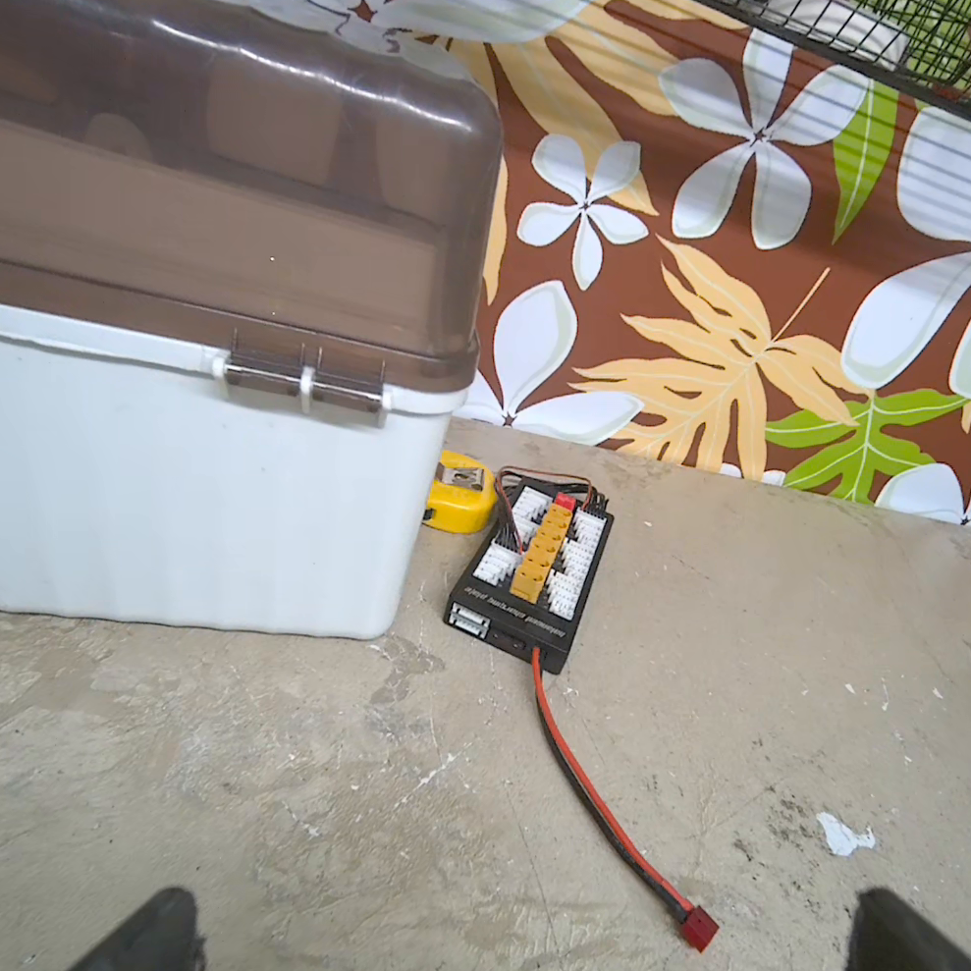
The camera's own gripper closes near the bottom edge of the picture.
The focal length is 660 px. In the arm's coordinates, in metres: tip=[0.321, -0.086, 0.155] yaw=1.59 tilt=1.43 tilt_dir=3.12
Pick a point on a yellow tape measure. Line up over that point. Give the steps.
Yellow tape measure: at (459, 507)
Spot straight below the gripper: below the picture
Offset right in the picture ≈ 0.000 m
Offset up in the picture ≈ 0.293 m
Picture right, in the arm's axes = (cos(yaw), sin(yaw)) = (cos(1.59), sin(1.59)) = (-0.019, 1.000)
Picture up, in the arm's axes = (-sin(yaw), cos(yaw)) = (-1.000, -0.019)
Move = offset right · picture right + offset up · picture up = 0.000 · (-0.019, 1.000) + 0.293 · (-1.000, -0.019) = (-0.293, -0.006) m
New position = tip + move = (0.321, -0.086) + (-0.293, -0.006) = (0.028, -0.092) m
Length of the move = √((-0.293)² + (-0.006)²) = 0.293 m
Already lined up (within 0.02 m)? 0.293 ≥ 0.02, so no
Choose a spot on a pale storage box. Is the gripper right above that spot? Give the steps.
Pale storage box: at (33, 261)
Spot straight below the gripper: below the picture
Offset right in the picture ≈ -0.149 m
Offset up in the picture ≈ 0.159 m
Picture right, in the arm's axes = (cos(yaw), sin(yaw)) = (cos(1.59), sin(1.59)) = (-0.019, 1.000)
Picture up, in the arm's axes = (-sin(yaw), cos(yaw)) = (-1.000, -0.019)
Move = offset right · picture right + offset up · picture up = -0.149 · (-0.019, 1.000) + 0.159 · (-1.000, -0.019) = (-0.156, -0.152) m
New position = tip + move = (0.321, -0.086) + (-0.156, -0.152) = (0.165, -0.238) m
Length of the move = √((-0.156)² + (-0.152)²) = 0.218 m
Lined up (within 0.02 m)? 0.218 ≥ 0.02, so no
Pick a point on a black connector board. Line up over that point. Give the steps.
Black connector board: at (524, 625)
Spot straight below the gripper: below the picture
Offset right in the picture ≈ 0.040 m
Offset up in the picture ≈ 0.210 m
Picture right, in the arm's axes = (cos(yaw), sin(yaw)) = (cos(1.59), sin(1.59)) = (-0.019, 1.000)
Picture up, in the arm's axes = (-sin(yaw), cos(yaw)) = (-1.000, -0.019)
Move = offset right · picture right + offset up · picture up = 0.040 · (-0.019, 1.000) + 0.210 · (-1.000, -0.019) = (-0.211, 0.036) m
New position = tip + move = (0.321, -0.086) + (-0.211, 0.036) = (0.110, -0.050) m
Length of the move = √((-0.211)² + 0.036²) = 0.214 m
Already lined up (within 0.02 m)? 0.214 ≥ 0.02, so no
